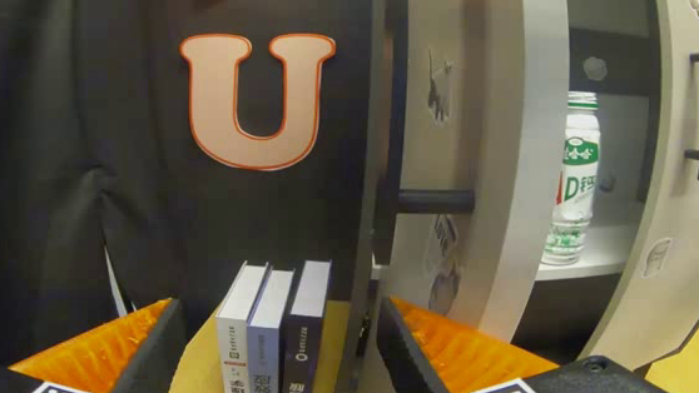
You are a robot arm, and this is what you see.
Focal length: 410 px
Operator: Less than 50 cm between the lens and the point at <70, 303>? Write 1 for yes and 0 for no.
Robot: 0
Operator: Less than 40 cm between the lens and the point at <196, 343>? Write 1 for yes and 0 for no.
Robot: 0
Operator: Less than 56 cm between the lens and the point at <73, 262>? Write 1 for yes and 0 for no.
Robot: 0
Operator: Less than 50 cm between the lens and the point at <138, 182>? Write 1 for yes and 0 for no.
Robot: 0
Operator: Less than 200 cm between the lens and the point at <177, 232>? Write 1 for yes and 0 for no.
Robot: 1
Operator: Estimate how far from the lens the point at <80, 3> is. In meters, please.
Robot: 0.664 m
